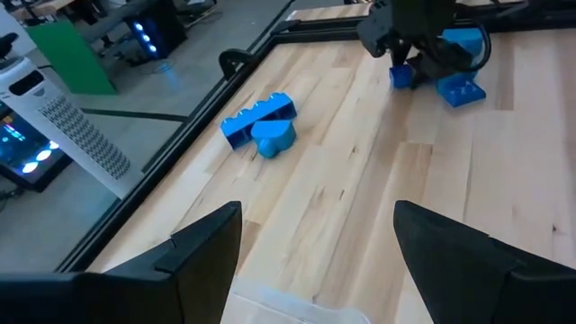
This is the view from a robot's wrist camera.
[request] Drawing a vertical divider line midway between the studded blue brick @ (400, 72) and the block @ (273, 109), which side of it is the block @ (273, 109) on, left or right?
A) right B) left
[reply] B
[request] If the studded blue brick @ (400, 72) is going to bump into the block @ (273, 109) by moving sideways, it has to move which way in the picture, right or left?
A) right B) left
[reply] B
